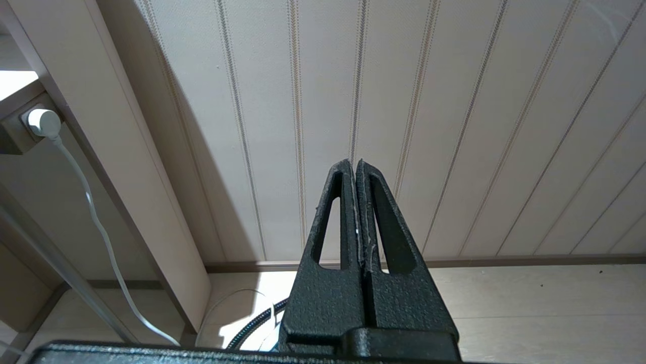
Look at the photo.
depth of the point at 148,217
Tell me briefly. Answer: About 635 mm.
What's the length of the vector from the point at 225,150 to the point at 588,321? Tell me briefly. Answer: About 987 mm apart.
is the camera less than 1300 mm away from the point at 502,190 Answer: Yes
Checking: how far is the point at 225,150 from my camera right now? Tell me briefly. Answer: I'd say 716 mm.
